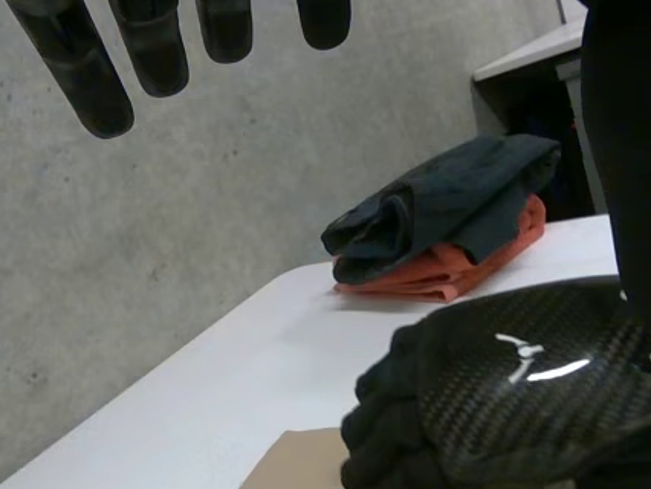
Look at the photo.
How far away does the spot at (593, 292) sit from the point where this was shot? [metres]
0.236 m

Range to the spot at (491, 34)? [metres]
1.878 m

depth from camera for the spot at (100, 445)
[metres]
0.611 m

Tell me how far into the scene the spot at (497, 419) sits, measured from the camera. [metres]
0.209 m

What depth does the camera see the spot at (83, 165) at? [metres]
0.755 m

